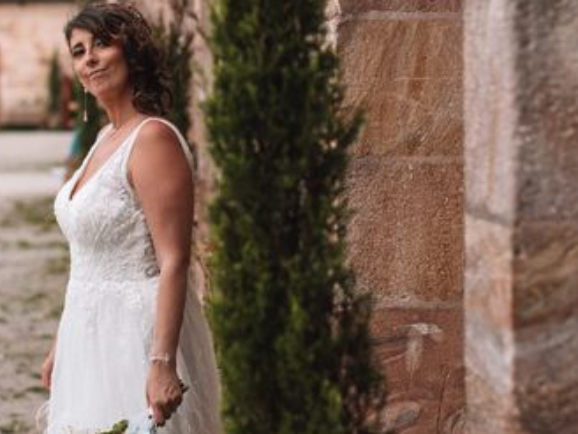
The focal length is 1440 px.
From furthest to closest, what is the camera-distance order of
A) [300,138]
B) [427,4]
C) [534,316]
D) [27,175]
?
[27,175] → [427,4] → [300,138] → [534,316]

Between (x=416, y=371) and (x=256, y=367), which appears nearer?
(x=256, y=367)

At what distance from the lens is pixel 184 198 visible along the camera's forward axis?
3460mm

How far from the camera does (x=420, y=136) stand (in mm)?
4080

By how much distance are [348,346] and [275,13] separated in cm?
73

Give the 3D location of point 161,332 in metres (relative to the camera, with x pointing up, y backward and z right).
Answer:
(-0.27, -3.36, -0.30)

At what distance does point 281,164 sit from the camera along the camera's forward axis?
305cm

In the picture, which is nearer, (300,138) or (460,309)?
(300,138)

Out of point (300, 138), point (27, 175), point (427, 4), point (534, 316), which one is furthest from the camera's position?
point (27, 175)

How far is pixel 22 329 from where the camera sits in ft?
29.3

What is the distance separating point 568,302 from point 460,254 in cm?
166

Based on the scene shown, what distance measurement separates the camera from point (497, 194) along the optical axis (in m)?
2.60

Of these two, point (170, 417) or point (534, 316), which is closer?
point (534, 316)

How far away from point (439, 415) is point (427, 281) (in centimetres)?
38

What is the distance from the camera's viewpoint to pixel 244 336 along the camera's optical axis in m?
3.09

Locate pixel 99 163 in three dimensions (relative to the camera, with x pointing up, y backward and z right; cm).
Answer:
(14, -362, -48)

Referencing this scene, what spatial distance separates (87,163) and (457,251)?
1149 millimetres

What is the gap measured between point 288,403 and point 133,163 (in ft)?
2.46

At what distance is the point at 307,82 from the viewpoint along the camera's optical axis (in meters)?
3.08

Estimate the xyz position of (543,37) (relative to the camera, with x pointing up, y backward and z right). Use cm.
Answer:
(31, -249, 44)

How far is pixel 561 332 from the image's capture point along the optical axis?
8.39 ft

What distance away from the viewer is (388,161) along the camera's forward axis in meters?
4.09

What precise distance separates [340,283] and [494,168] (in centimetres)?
58
